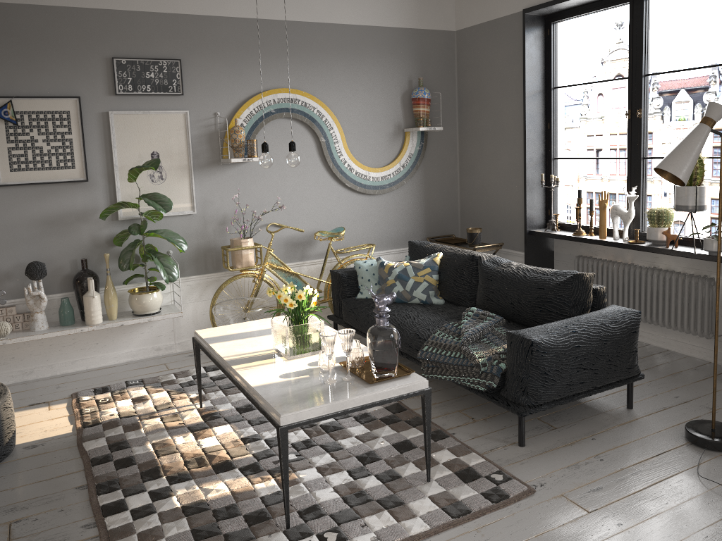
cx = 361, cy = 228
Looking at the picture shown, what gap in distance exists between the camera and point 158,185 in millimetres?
4773

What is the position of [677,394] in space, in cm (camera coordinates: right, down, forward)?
(191, 101, 377)

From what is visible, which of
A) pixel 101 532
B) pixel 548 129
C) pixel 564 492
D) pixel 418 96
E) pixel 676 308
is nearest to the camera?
pixel 101 532

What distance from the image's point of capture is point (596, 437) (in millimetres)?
3268

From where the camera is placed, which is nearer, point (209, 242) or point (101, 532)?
point (101, 532)

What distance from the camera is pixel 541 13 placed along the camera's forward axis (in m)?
5.09

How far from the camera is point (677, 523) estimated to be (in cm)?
252

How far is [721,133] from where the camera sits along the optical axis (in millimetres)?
2976

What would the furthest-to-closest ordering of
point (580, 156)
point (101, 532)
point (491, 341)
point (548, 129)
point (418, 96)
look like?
point (580, 156)
point (418, 96)
point (548, 129)
point (491, 341)
point (101, 532)

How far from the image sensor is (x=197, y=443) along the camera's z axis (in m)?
3.35

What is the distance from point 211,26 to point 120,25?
668mm

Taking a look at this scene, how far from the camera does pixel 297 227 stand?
5.37 meters

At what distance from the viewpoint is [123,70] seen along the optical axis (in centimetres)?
458

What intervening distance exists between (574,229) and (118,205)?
358 cm

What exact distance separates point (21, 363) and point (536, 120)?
440 cm

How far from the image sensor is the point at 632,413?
3519 millimetres

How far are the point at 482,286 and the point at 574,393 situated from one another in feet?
3.43

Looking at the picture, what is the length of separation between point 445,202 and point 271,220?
1798mm

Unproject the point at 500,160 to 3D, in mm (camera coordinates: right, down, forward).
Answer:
(1249, -604, 5568)

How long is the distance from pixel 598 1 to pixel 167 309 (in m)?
4.03

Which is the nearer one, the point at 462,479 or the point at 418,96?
the point at 462,479

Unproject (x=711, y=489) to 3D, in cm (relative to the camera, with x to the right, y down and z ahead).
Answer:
(154, 115, 274)

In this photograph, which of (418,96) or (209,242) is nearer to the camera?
(209,242)
